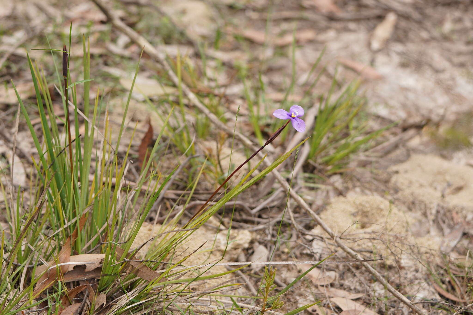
(1) So how far away from us is the flower stem located at (237, 169) in this picture?
Solution: About 18.5 inches
(2) Which is more close to camera, point (336, 220) or the slender seed head located at (65, 62)?
Solution: The slender seed head located at (65, 62)
(3) Can you tell how far the purple flower located at (292, 116) is from the camera?
Solution: About 18.7 inches
(4) what is distance of the dry bark piece located at (60, 259) to the camera
Solution: About 20.2 inches
(5) Point (216, 252) — depth?
Solution: About 25.6 inches
